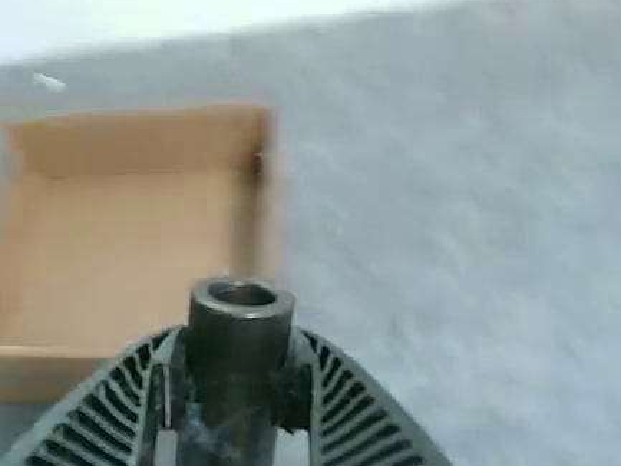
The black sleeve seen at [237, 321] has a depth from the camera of 109 mm.
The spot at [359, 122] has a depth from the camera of 399 mm.
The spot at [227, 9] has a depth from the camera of 460 mm.
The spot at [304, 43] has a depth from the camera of 452 mm.
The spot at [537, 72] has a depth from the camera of 409 mm.
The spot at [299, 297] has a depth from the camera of 330 mm.
